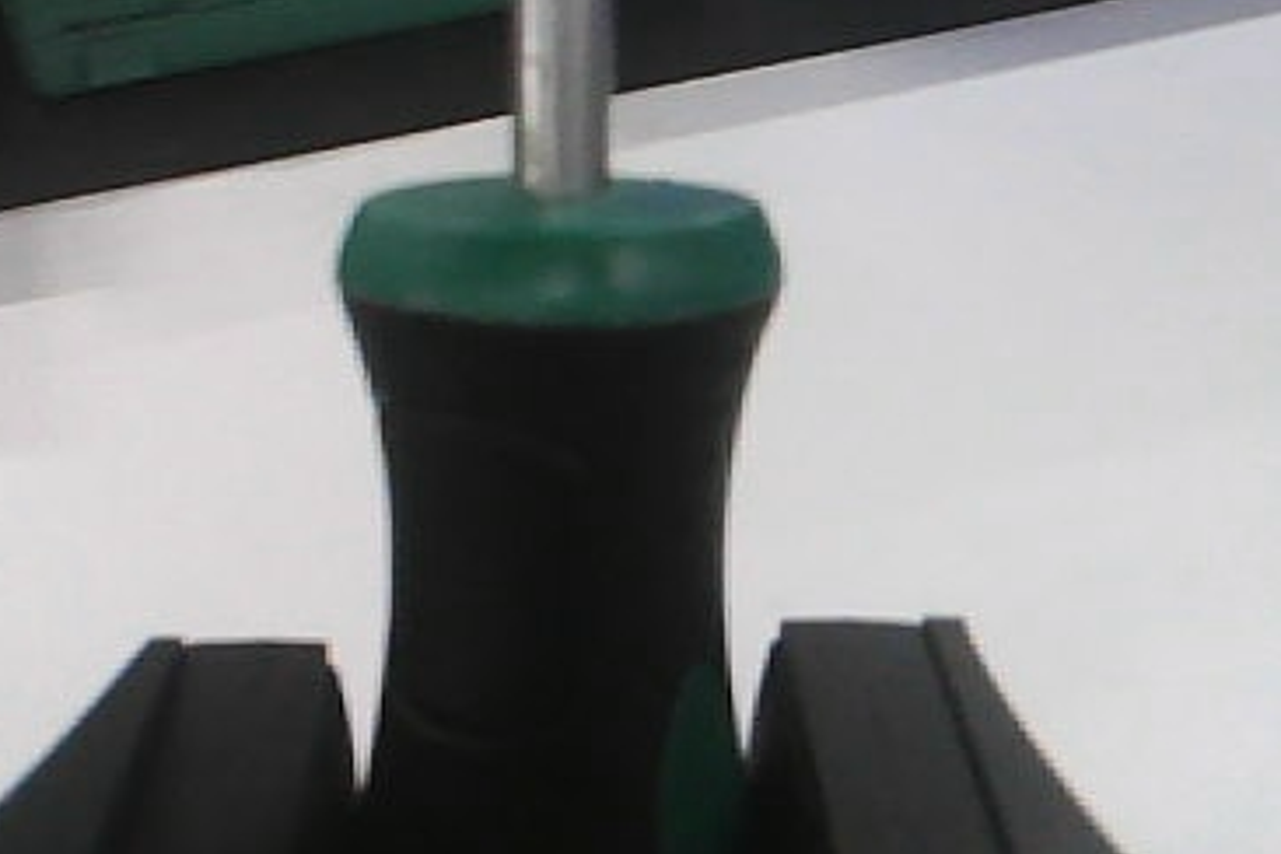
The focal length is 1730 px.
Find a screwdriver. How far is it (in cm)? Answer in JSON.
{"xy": [558, 323], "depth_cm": 9.1}
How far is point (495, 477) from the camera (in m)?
0.095
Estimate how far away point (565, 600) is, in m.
0.097
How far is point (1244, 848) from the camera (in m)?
0.501
